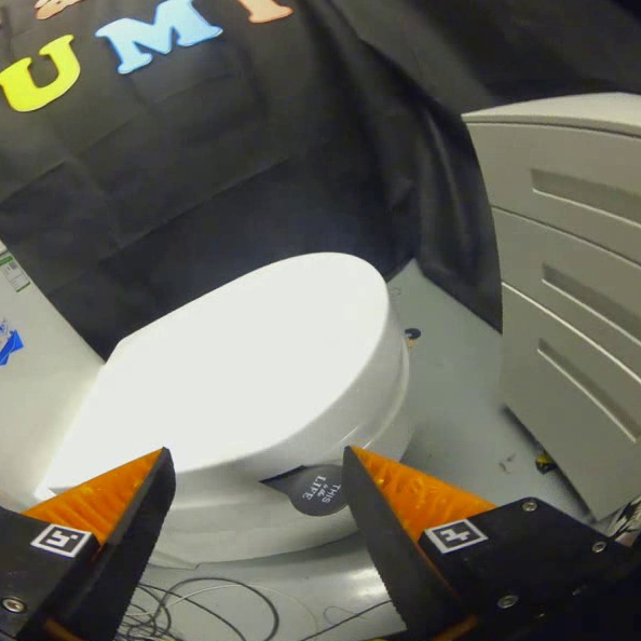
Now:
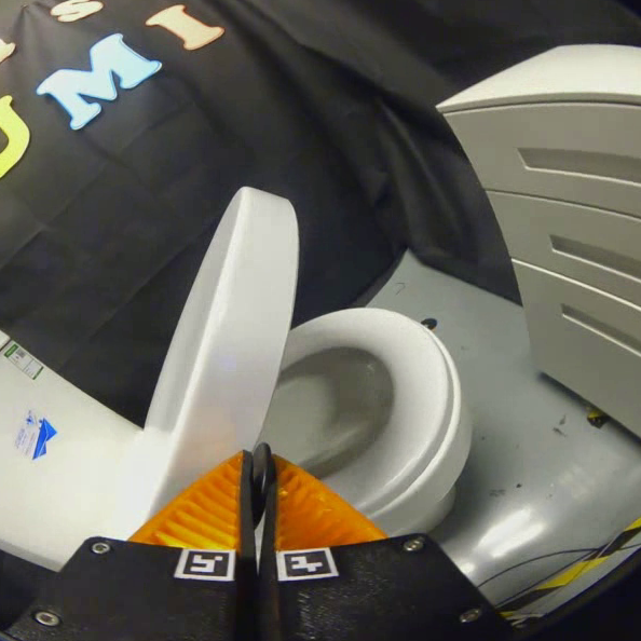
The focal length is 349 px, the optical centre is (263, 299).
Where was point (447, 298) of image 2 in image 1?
[437, 313]
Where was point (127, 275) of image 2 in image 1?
[135, 221]
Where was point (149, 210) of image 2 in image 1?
[173, 164]
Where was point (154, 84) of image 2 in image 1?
[210, 47]
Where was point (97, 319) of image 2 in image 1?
[95, 257]
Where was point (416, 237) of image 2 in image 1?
[424, 248]
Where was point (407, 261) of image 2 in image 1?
[409, 270]
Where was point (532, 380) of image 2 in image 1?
[494, 410]
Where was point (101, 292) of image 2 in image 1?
[106, 232]
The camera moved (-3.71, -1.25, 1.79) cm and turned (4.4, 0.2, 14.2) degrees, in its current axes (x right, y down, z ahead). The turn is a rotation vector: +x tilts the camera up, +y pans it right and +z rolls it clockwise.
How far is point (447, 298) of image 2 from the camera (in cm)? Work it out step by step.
In image 1: (437, 313)
Lens distortion: too large to triangulate
Estimated depth ≈ 98.9 cm
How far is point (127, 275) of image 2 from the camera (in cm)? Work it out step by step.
In image 1: (135, 221)
Lens distortion: too large to triangulate
Estimated depth ≈ 102.0 cm
